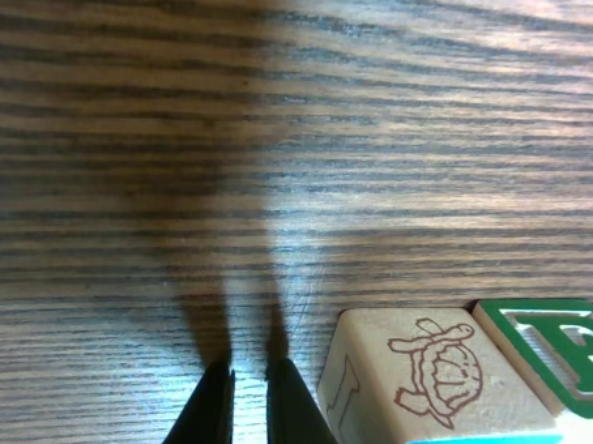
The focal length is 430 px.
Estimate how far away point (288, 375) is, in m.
0.08
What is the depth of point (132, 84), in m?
0.06
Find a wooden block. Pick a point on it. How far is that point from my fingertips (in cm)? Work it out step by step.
Where the fingertips would meet: pixel (241, 382), depth ≈ 9.5 cm
Wooden block: pixel (427, 400), depth ≈ 7.1 cm
Forward = object depth - fingertip depth = 7.1 - 9.5 = -2.4 cm
Right of the fingertips ≈ 3.2 cm
Down from the fingertips ≈ -0.5 cm
Distance = sqrt(forward^2 + right^2 + down^2) = sqrt((-2.4)^2 + 3.2^2 + (-0.5)^2) = 4.0 cm
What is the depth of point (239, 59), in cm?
6.1
